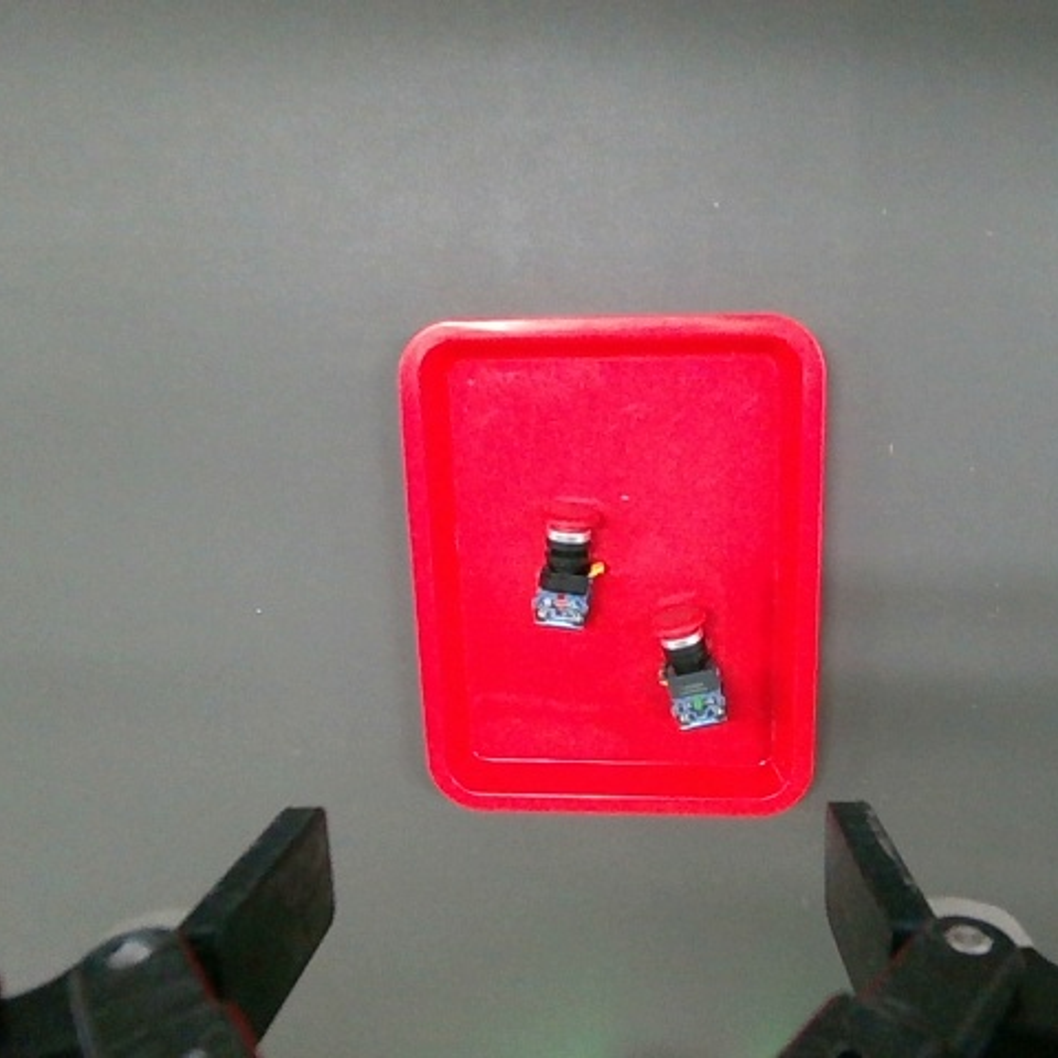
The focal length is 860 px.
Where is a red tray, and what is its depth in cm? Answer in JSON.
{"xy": [679, 424], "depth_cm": 55.7}
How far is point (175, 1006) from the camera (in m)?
0.091
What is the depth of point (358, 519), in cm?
58.9
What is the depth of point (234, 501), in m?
0.592
